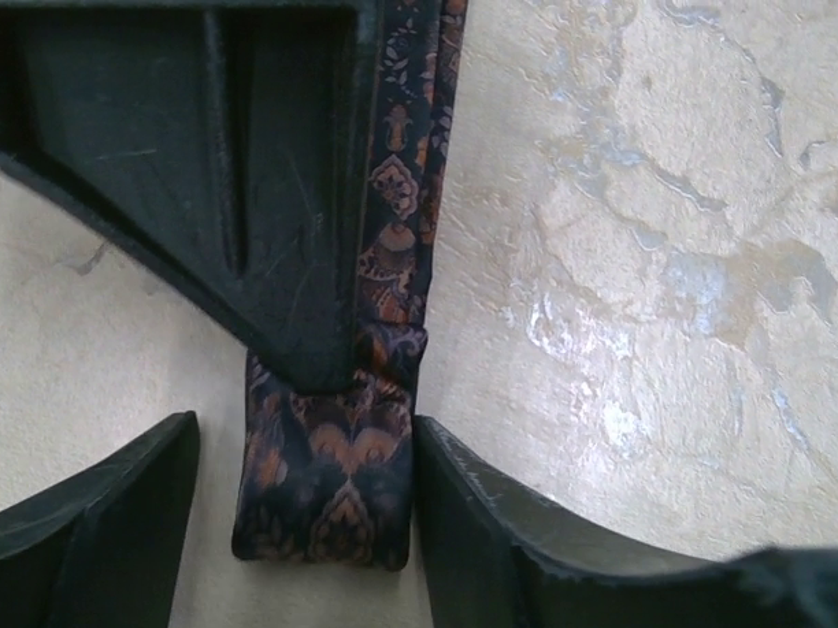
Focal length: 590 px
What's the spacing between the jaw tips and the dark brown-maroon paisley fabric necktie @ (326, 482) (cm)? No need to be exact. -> 2 cm
